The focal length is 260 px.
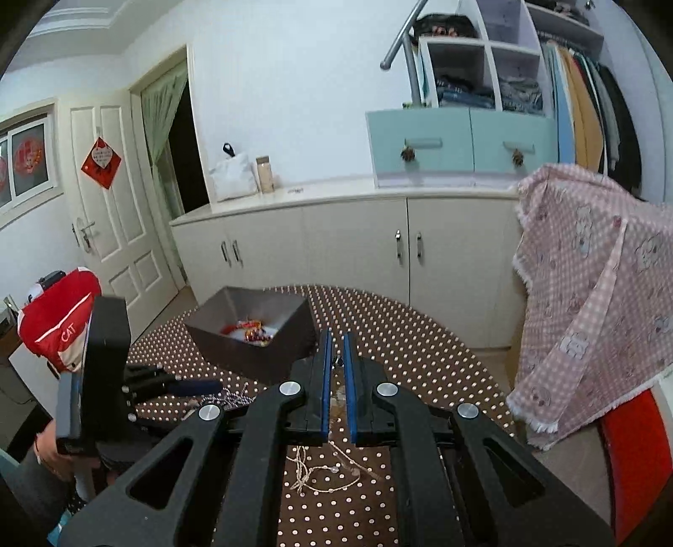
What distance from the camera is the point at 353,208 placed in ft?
2.803

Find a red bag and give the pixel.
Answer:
(58, 320)

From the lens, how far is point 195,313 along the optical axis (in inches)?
11.89

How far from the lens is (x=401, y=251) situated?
877 mm

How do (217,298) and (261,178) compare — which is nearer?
(217,298)

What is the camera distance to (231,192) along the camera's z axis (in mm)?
1314

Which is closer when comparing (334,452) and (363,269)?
(334,452)

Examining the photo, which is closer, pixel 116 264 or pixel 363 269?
pixel 363 269

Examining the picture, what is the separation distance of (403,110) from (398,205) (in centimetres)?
33.7

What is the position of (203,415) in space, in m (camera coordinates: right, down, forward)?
(-0.037, 0.039, 0.059)

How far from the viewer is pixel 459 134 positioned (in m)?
0.715

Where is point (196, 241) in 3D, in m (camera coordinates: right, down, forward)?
(-0.660, -0.159, 1.108)

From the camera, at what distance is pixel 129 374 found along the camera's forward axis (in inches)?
6.33

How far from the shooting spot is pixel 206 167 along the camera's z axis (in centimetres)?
140.9

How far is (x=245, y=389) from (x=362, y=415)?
0.240 meters

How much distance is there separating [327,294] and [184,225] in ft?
3.298

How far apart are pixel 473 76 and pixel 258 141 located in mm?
1112

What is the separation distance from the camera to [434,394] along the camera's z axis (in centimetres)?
22.3
